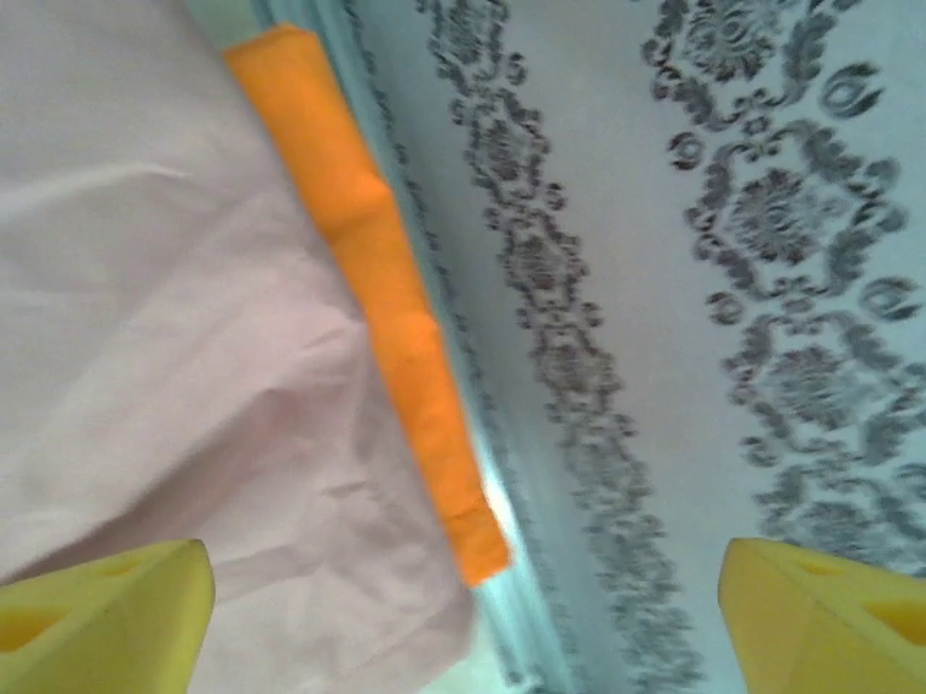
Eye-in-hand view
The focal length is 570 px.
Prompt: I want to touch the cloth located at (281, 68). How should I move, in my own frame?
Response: 3.0 inches to the left / 3.0 inches up / 7.8 inches forward.

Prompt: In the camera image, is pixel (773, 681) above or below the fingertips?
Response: Below.

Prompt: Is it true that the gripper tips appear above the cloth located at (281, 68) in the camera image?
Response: No.

